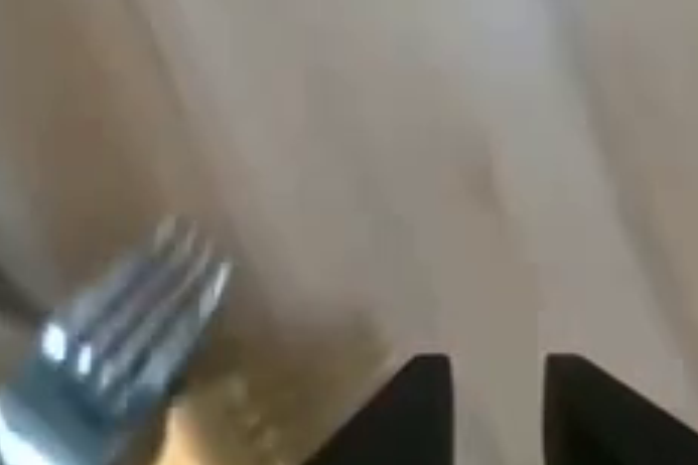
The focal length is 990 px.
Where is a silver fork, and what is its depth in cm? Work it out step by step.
Pixel: (86, 394)
Edge pixels: (13, 380), (121, 452)
Span in the image = √((121 - 13)² + (452 - 380)²) = 130 px
Actual span ≈ 2.4 cm
Depth = focal length · actual span / span in the image = 990 · 2.4 / 130 = 18.3 cm
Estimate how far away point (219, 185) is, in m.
0.196
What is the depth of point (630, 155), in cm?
19.6
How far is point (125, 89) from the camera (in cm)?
19.5
